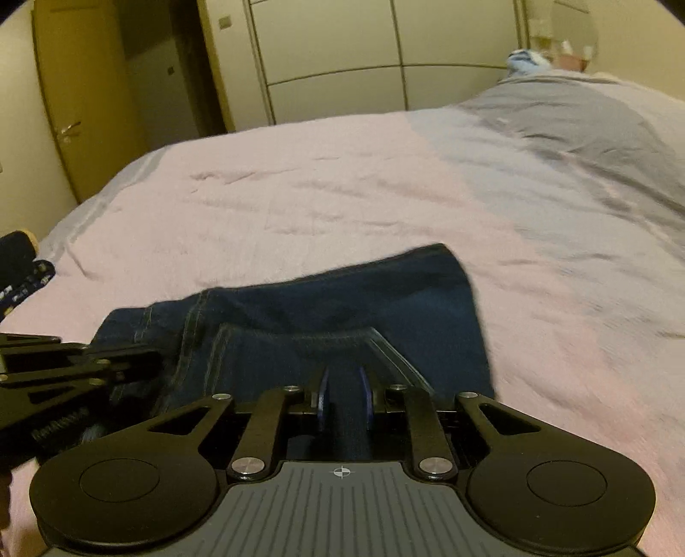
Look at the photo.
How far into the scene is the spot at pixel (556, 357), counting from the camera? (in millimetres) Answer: around 186 millimetres
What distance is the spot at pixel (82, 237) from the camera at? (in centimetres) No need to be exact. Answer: around 59 centimetres
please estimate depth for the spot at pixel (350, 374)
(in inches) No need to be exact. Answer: around 7 inches
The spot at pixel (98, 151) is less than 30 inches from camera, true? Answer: no
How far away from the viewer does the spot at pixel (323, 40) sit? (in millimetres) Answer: around 1560 millimetres
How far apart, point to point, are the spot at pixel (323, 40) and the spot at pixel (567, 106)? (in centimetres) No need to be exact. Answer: around 166 centimetres
